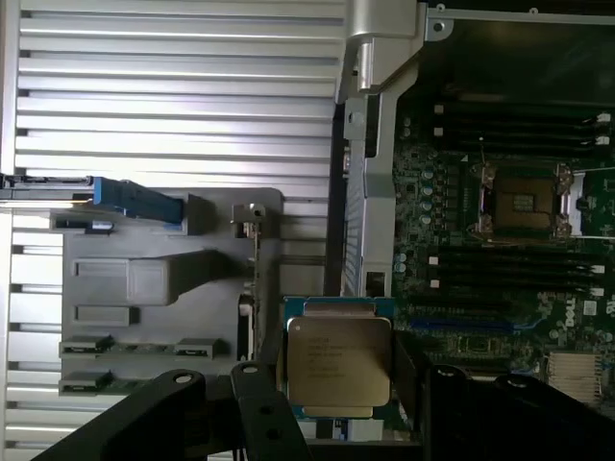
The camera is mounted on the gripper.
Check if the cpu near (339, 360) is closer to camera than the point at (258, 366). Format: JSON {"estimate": false}
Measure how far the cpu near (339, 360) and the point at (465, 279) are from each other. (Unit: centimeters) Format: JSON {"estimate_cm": 25.5}
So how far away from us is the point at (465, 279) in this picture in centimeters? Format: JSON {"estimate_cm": 35.0}
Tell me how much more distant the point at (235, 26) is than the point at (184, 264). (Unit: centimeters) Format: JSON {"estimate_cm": 11.1}
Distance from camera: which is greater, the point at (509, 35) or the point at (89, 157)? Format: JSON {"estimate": "point at (89, 157)"}
